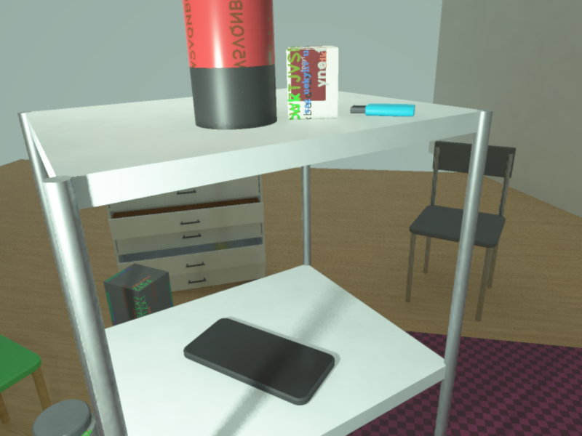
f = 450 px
Hey, which is nearer the camera, the USB stick at (385, 110) or the phone at (262, 360)?
The USB stick
Could you figure out which of the box at (312, 82) and the spot at pixel (258, 156) is farther away?
The box at (312, 82)
How far is the spot at pixel (388, 325) from me, looking through this camera?
Approx. 503 mm
Let me know the depth of the spot at pixel (212, 268).
Approx. 2640 mm
The spot at pixel (116, 176) is how far from the camera?
Approx. 216 mm
What's the z-distance of the spot at pixel (54, 434) from the camera?
Approx. 545 mm
depth of the spot at pixel (251, 365)
Approx. 435 mm
Tell me the distance from the viewpoint to the spot at pixel (76, 396).
Approx. 1933 mm
